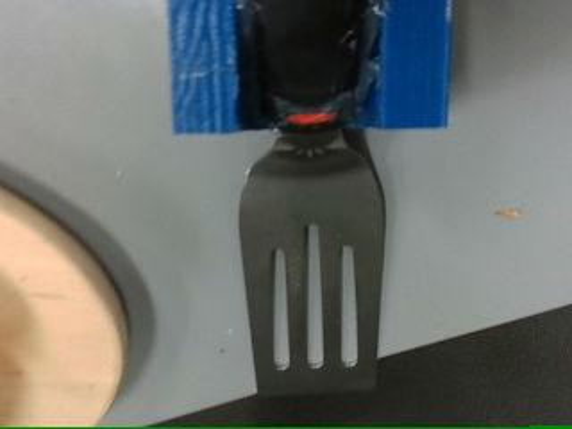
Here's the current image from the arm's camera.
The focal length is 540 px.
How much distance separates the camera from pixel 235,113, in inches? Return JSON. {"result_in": 3.8}
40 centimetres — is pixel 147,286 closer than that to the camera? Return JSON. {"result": true}
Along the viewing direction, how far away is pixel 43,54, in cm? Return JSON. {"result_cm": 14.2}
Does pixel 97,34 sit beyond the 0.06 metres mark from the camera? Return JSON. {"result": true}
